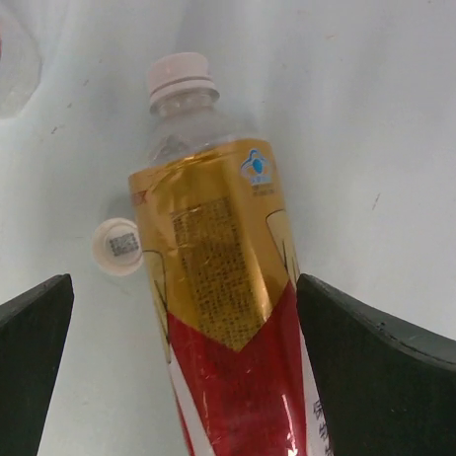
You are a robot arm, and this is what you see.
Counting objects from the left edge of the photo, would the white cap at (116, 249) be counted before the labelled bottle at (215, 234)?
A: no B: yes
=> B
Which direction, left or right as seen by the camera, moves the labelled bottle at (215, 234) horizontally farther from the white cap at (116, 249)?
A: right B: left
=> A
